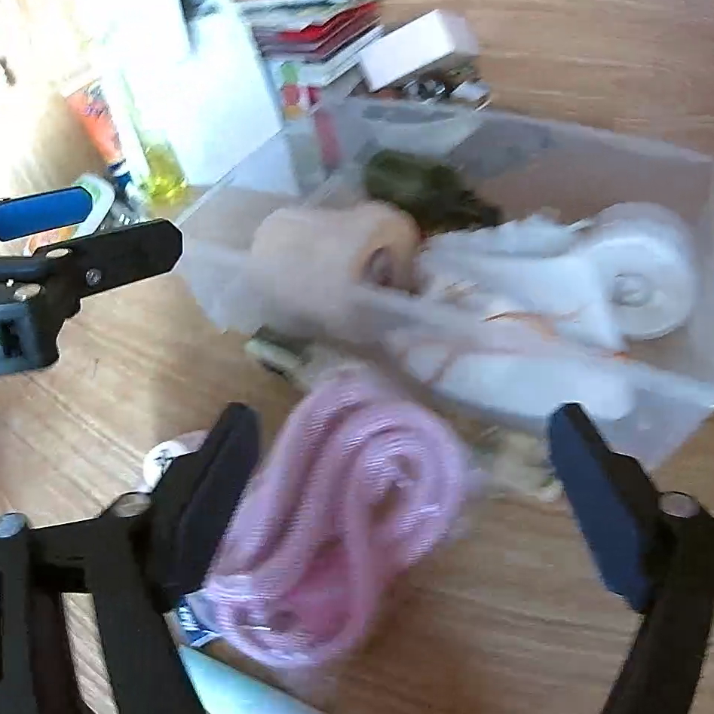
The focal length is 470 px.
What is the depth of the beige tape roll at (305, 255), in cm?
22.2
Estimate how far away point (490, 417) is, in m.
0.202
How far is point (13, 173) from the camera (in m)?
0.303
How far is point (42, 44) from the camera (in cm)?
28.7
